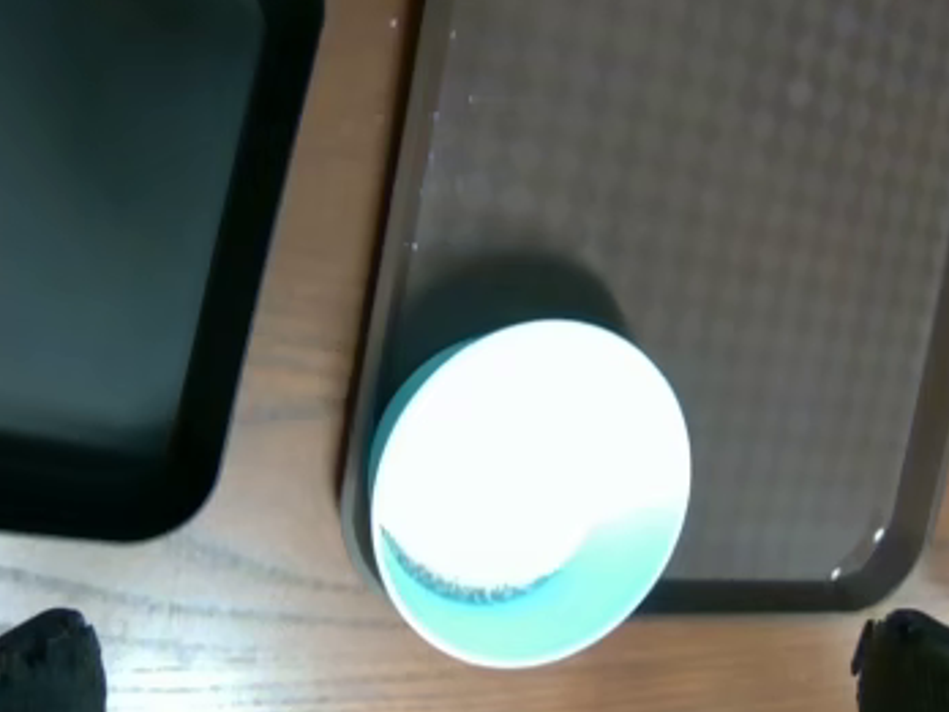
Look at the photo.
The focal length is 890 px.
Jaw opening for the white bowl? around 116 mm
